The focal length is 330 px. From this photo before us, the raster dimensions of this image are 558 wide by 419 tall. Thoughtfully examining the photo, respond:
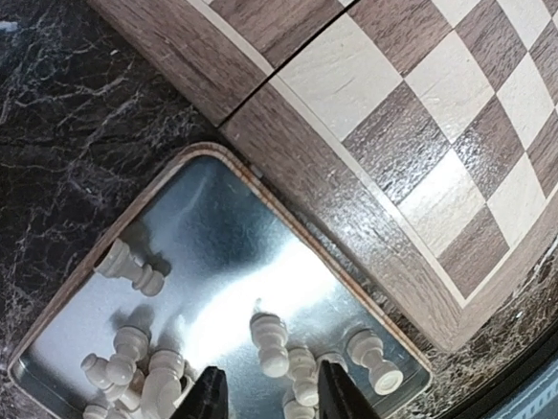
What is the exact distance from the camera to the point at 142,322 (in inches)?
5.19

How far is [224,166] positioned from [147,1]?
0.06 meters

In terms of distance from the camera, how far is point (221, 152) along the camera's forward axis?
10.6 cm

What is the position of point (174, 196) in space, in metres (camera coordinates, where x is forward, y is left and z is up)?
(0.116, 0.038, 0.005)

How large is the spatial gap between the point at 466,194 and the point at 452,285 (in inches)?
1.48

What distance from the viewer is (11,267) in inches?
4.67

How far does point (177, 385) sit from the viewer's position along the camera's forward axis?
0.12 metres

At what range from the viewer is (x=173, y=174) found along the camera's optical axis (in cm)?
11.1

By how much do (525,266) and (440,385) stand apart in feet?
0.32

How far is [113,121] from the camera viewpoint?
0.11m

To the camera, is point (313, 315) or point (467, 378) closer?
point (313, 315)

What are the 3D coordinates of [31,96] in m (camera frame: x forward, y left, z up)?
(0.103, 0.102, 0.046)

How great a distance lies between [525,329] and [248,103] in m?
0.23

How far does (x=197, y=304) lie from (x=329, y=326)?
0.06m

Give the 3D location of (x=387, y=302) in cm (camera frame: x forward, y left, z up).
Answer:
(14.5, -5.1, -4.4)

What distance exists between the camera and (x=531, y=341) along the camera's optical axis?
7.02 inches

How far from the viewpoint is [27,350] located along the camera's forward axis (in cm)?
12.9

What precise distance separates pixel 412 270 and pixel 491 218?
0.134 ft

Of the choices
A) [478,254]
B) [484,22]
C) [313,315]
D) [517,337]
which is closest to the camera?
[484,22]

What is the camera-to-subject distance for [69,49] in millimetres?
101

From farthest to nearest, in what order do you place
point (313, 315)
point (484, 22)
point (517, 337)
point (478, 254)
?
point (517, 337) → point (313, 315) → point (478, 254) → point (484, 22)

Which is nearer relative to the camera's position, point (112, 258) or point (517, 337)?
point (112, 258)
